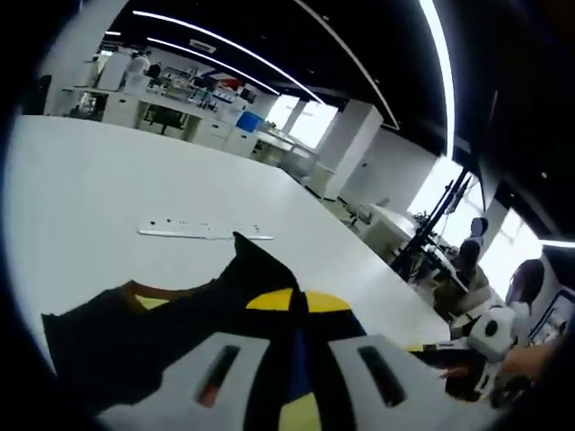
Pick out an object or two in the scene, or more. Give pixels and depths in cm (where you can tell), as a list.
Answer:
- white table [108,171]
- garment [170,314]: 15.0 cm

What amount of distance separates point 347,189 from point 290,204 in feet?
15.889

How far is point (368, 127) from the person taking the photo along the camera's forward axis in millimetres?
4034

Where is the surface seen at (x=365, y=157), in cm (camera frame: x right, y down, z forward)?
(195.9, -149.7, 497.2)

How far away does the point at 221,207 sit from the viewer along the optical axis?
1.392ft

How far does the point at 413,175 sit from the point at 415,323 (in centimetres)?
472.7

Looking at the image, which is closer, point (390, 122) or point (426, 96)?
point (426, 96)

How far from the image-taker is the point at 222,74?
16.970 ft

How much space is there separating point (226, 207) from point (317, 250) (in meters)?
0.256

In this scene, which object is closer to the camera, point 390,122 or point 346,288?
point 346,288

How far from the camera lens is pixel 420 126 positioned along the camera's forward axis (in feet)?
11.219

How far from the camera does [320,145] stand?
5219 mm

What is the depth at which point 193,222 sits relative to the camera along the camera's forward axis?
325mm

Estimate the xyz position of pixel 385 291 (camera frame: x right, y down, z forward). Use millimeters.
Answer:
(259, 233, 466)

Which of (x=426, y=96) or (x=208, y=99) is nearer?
(x=426, y=96)

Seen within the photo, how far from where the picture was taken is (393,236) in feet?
7.517

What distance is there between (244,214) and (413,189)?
4.782 metres

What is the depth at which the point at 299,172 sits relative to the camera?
273.2 centimetres
